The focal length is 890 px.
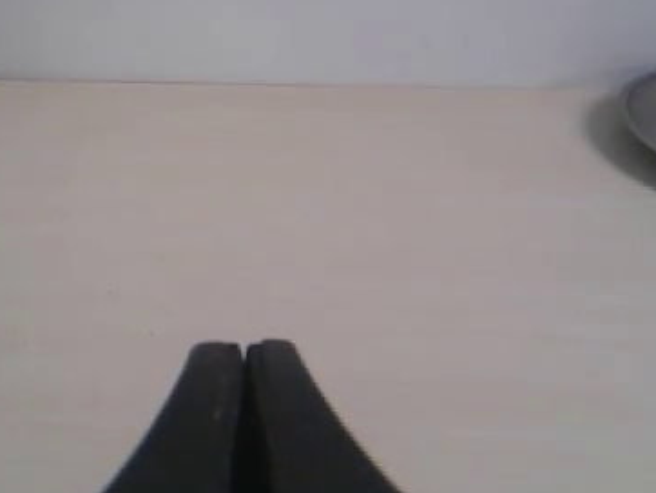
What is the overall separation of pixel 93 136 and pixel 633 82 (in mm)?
391

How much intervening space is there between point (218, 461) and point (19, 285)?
0.392m

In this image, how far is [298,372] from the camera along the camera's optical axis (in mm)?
104

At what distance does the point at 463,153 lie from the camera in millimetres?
604

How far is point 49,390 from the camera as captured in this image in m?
0.393

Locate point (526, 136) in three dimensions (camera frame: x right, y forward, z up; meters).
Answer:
(0.136, 0.631, 0.076)

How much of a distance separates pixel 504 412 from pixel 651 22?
0.386 metres

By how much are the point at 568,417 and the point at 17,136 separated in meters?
0.384

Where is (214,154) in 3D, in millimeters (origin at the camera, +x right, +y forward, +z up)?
(-74, 579, 60)

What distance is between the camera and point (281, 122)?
2.052 feet

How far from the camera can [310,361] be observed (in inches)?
16.66

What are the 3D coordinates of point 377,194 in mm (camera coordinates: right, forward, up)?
(30, 552, 32)

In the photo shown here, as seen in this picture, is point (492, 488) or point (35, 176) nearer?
point (492, 488)

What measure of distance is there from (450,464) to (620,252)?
7.79 inches

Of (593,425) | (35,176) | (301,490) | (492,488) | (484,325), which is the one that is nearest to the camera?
(301,490)

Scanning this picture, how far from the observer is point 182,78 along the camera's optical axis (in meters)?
0.679

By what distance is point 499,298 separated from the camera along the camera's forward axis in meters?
0.476

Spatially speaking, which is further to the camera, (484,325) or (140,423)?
(484,325)

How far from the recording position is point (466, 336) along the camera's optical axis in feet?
1.468

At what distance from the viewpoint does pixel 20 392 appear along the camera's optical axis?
0.390 m

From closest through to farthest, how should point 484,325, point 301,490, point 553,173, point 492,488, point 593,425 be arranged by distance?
1. point 301,490
2. point 492,488
3. point 593,425
4. point 484,325
5. point 553,173

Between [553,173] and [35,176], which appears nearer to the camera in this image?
[35,176]

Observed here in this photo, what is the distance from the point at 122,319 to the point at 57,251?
2.76 inches
